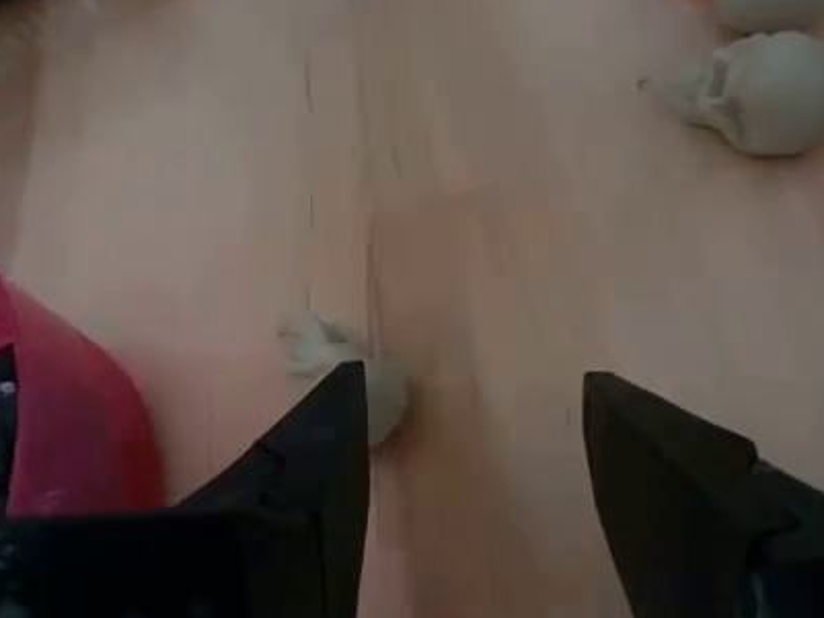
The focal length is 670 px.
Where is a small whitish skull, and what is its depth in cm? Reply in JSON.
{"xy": [759, 93], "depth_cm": 12.0}
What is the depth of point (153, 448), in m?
0.150
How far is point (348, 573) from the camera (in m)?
0.082
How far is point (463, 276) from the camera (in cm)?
14.4
